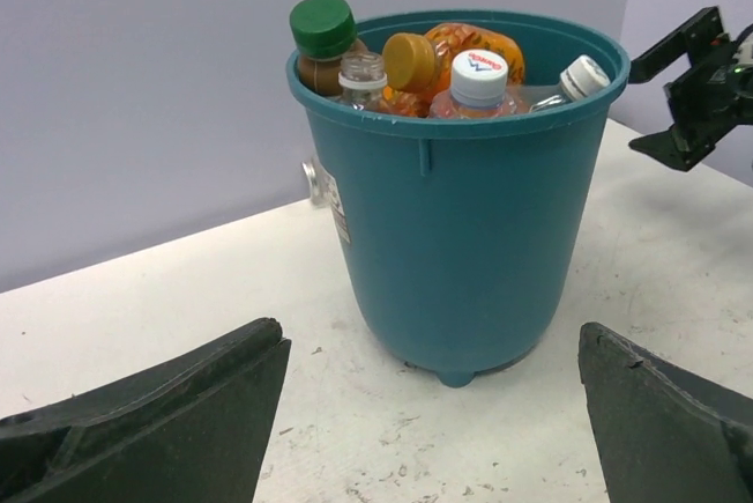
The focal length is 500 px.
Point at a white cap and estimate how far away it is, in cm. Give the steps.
Pixel: (478, 81)
Endpoints: (479, 50), (479, 108)
Size in the image = 108 - 50 = 58 px
Real size ≈ 3.2 cm
Distance = focal length × real size / size in the image = 500 × 3.2 / 58 = 27.6 cm
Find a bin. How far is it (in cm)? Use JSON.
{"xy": [461, 194], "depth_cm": 31.2}
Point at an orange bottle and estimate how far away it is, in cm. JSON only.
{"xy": [419, 56], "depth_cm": 34.9}
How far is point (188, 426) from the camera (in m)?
0.094
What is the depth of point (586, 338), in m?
0.143
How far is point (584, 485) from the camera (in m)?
0.398
